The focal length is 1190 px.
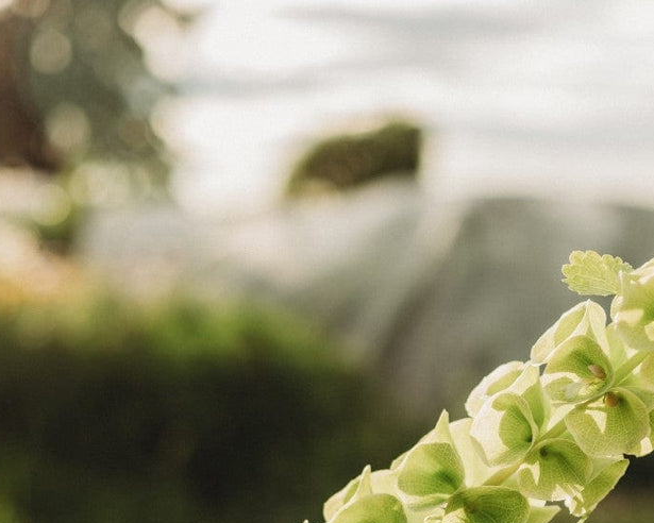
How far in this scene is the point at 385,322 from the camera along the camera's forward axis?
7.43m

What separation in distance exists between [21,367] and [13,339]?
186 mm

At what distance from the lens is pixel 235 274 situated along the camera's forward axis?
8.44 m

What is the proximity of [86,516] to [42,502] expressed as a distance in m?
0.29

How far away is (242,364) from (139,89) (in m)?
17.9

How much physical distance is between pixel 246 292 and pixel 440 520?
7.55m

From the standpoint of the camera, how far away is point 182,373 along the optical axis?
5.97 metres

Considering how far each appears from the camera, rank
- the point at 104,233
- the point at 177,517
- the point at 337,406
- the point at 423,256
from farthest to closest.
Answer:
the point at 104,233
the point at 423,256
the point at 337,406
the point at 177,517

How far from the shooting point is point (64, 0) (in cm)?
2350

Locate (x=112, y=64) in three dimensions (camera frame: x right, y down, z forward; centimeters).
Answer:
(-399, -366, 2288)

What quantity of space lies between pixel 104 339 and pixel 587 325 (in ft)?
18.6

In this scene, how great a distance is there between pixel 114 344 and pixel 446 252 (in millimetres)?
2304

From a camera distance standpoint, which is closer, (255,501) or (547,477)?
(547,477)

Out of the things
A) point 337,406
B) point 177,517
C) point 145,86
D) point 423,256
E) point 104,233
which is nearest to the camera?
point 177,517

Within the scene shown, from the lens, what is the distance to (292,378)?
20.5ft

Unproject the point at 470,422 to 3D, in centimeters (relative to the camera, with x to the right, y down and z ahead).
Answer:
(9, 10, 74)

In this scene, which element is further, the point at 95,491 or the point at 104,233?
the point at 104,233

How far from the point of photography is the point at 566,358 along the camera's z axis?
694 mm

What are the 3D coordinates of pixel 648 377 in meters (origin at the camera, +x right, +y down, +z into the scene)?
(0.18, 0.07, 0.67)

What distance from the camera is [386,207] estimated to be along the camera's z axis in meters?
8.34

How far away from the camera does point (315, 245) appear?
8383 mm

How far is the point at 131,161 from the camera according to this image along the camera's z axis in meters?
23.2
